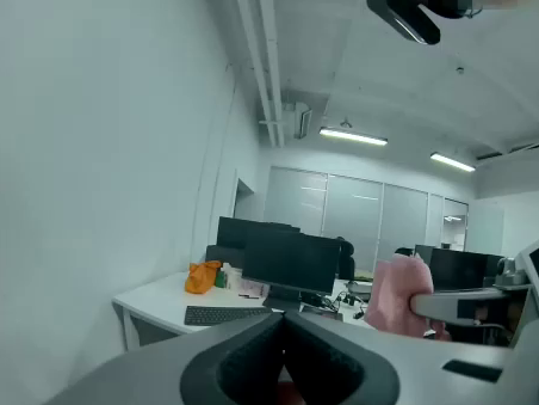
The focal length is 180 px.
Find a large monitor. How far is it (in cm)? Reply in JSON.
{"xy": [299, 262], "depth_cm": 100.7}
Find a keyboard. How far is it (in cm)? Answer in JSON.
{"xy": [196, 315], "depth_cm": 70.2}
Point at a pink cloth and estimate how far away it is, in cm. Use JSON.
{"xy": [403, 277], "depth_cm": 18.3}
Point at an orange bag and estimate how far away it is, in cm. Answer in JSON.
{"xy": [202, 278], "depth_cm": 97.6}
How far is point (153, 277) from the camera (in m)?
1.00
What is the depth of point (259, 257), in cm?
104.5
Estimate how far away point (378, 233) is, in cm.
355.5
